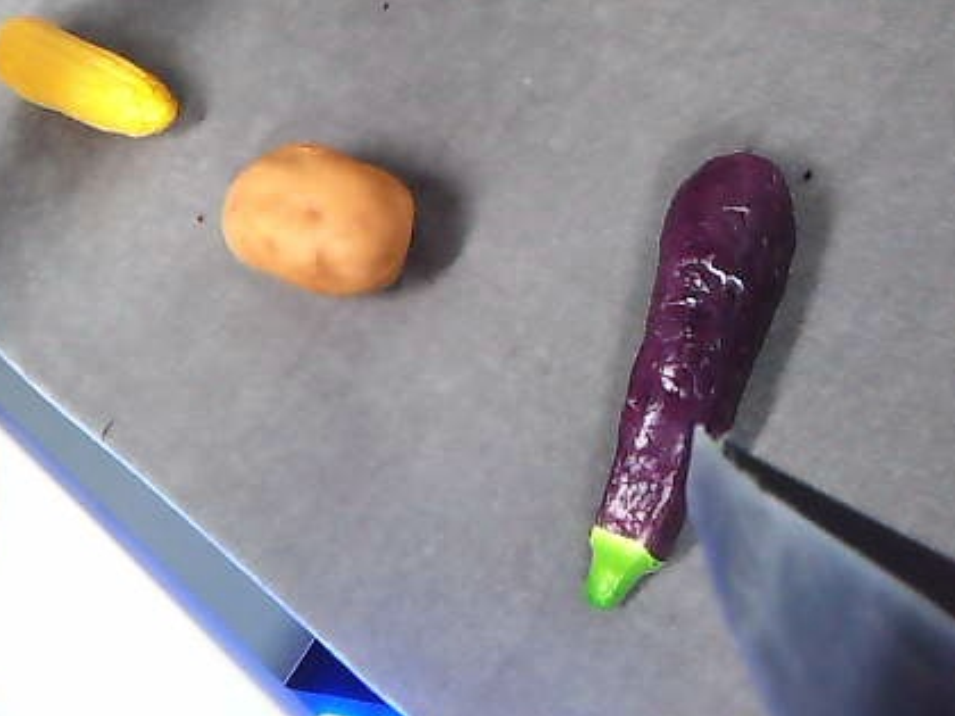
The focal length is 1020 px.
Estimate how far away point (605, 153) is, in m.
0.43
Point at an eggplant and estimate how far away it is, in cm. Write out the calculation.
Position in the image: (696, 346)
Edges: (649, 573), (748, 153)
Apparent size = sqrt((748 - 649)**2 + (573 - 153)**2) = 432 px
Physical size ~ 15.2 cm
Depth = focal length * physical size / apparent size = 1020 * 15.2 / 432 = 35.9 cm
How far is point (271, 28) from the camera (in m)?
0.53
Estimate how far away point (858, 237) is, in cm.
37.5
